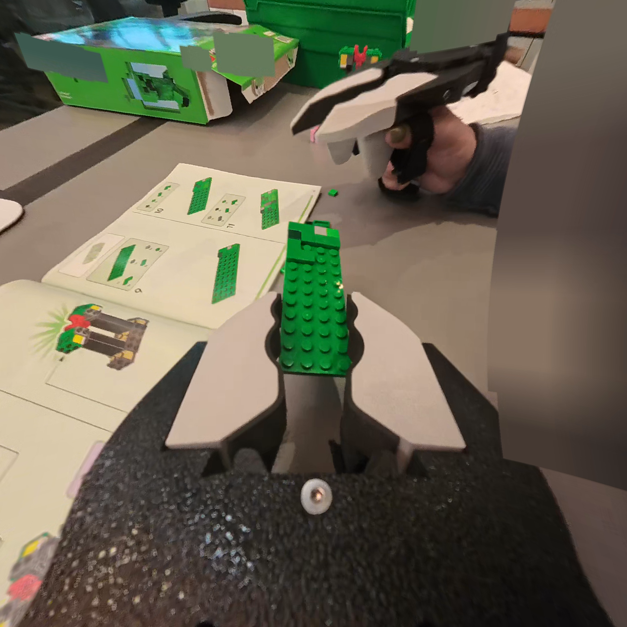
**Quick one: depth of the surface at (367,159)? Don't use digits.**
two hundred one millimetres

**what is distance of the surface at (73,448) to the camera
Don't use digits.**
one hundred forty millimetres

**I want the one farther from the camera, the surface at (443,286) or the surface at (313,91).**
the surface at (313,91)

